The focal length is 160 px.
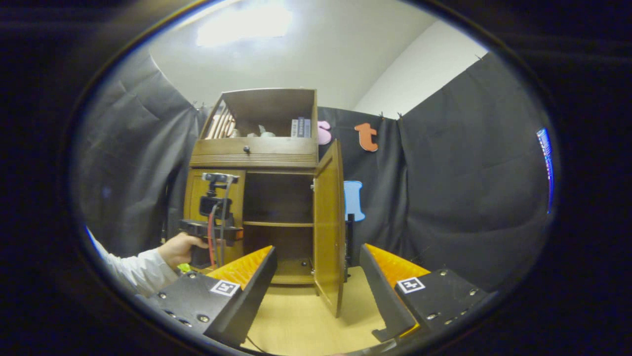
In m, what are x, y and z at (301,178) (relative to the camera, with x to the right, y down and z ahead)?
(-0.061, -0.016, 0.640)

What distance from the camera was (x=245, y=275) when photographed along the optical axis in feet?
0.301

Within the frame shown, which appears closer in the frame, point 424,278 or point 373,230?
point 424,278

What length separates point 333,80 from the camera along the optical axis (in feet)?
6.529

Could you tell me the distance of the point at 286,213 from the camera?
821mm

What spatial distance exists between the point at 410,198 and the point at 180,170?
1644 mm

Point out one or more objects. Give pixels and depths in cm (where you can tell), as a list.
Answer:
- screen [544,142]
- cabinet [256,153]: 55.4 cm
- light wooden floor [296,316]

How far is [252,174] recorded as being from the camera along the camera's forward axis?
577 millimetres

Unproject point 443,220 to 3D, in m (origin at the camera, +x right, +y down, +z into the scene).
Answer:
(0.758, 0.265, 0.703)

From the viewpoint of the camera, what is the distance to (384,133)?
4.039ft

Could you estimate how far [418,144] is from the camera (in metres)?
1.016

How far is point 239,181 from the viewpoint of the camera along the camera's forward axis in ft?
1.735

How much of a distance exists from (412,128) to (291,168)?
1.133 meters

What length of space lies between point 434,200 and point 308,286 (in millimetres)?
908

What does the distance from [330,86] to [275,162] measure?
90.66 inches

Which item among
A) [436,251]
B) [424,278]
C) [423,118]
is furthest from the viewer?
[423,118]

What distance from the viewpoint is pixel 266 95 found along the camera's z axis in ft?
2.613

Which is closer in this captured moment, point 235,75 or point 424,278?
point 424,278
